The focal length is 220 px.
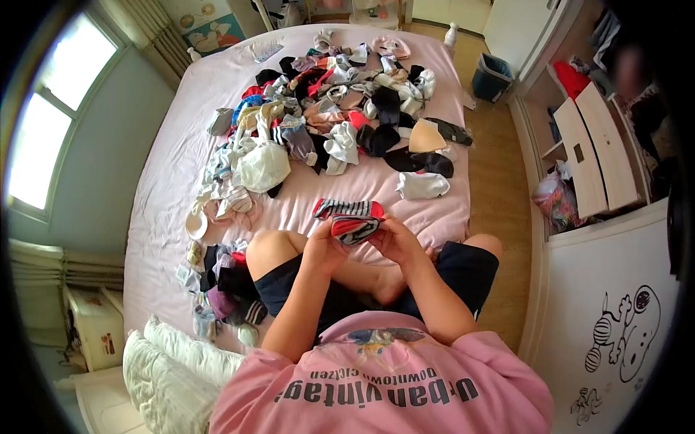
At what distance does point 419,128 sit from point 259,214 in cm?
58.0

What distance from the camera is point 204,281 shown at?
22.93 inches

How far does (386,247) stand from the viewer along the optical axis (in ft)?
1.457

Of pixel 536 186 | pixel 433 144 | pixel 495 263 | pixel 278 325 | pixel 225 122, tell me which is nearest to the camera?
pixel 278 325

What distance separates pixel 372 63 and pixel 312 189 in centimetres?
60.0

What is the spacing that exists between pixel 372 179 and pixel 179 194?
0.756m

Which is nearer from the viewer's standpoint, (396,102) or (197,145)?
(396,102)

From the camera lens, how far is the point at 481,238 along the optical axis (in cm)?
57.6

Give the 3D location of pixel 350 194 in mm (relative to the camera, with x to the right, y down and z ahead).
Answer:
(11, -85, 641)

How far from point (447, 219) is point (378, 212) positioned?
0.206m

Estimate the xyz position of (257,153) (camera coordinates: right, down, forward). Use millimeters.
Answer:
(-270, -215, 612)

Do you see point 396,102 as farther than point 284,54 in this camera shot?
No

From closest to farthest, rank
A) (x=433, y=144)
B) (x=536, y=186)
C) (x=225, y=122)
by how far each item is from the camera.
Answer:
(x=433, y=144), (x=225, y=122), (x=536, y=186)

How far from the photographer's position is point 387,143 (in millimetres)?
652

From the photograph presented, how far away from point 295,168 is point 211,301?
499 mm

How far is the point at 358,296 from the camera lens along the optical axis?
588mm

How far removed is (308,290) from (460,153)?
0.629m

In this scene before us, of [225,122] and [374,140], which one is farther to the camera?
[225,122]

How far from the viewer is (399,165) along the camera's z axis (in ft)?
2.115

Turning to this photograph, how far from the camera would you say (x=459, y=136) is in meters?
0.647

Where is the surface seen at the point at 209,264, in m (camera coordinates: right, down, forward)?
(-0.458, 0.134, 0.633)

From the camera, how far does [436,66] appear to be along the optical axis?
69.5 cm

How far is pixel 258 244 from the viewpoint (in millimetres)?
514
